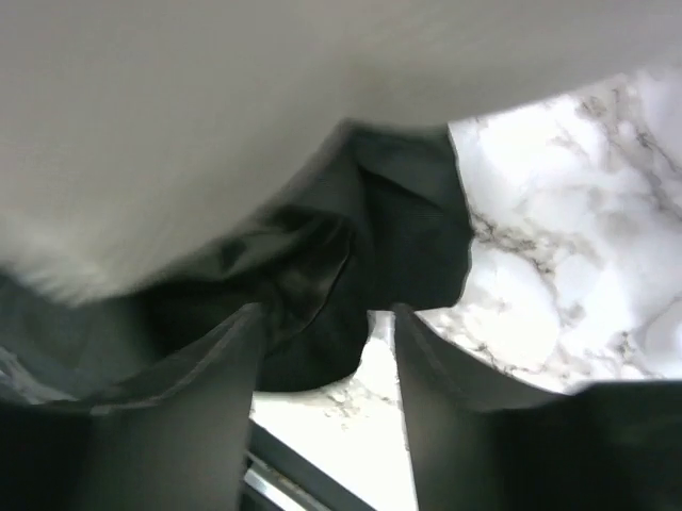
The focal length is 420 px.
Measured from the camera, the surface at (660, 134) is 261 millimeters away.
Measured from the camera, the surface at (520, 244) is 273 millimeters away.
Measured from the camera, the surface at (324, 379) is 187 millimeters away.
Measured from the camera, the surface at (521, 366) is 280 millimeters away.
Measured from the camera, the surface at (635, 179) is 265 millimeters away.
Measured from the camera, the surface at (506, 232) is 273 millimeters away.
